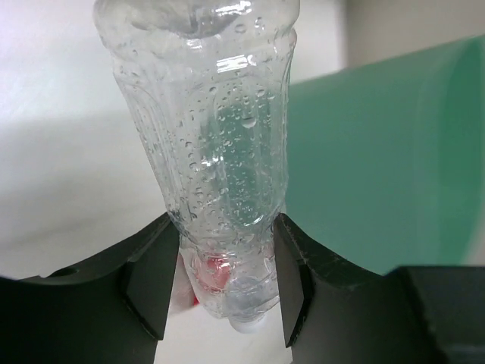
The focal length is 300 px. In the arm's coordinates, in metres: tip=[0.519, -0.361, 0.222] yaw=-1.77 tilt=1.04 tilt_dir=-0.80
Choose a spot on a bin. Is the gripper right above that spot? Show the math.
Bin: at (379, 152)
Where the gripper would land: (93, 187)
Error right in the image ≈ 0.119 m
Error up in the image ≈ 0.034 m
Image right, in the arm's axes = (cos(yaw), sin(yaw)) = (cos(-1.77), sin(-1.77)) = (-0.198, -0.980)
Image up, in the arm's axes = (-sin(yaw), cos(yaw)) = (0.980, -0.198)
Move = error right · image right + error up · image up = 0.119 · (-0.198, -0.980) + 0.034 · (0.980, -0.198) = (0.010, -0.123) m
New position = tip + move = (0.519, -0.361) + (0.010, -0.123) = (0.529, -0.484) m
Length of the move = √(0.010² + (-0.123)²) = 0.123 m
Lined up (within 0.02 m)? 0.123 ≥ 0.02, so no
